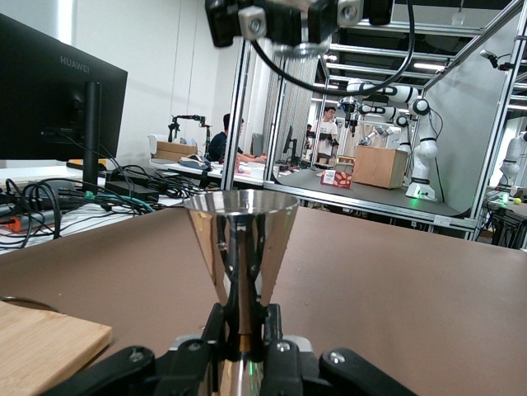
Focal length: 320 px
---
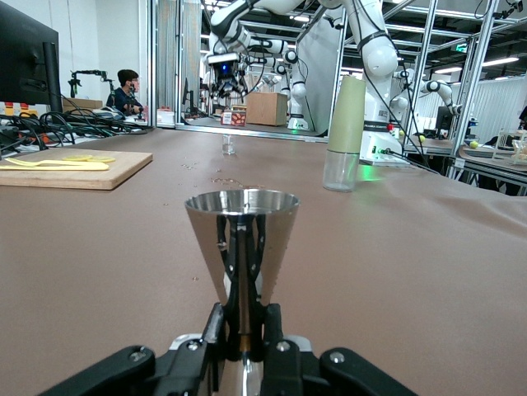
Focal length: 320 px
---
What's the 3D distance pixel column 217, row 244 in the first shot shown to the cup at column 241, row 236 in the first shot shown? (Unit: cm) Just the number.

1.0

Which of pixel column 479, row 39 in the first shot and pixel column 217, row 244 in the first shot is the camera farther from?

pixel column 479, row 39 in the first shot

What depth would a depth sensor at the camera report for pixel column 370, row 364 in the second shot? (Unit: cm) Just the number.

10.6

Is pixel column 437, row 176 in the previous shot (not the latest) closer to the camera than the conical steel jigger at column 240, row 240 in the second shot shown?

Nope.

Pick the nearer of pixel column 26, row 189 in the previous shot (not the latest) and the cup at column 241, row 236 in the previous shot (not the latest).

cup at column 241, row 236 in the previous shot (not the latest)

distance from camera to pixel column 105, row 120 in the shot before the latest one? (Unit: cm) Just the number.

107.8

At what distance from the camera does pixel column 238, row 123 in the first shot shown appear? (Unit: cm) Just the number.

134.0

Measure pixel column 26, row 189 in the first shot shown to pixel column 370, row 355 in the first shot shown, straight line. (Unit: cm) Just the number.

70.8

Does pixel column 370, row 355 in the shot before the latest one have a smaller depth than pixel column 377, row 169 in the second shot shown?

Yep.

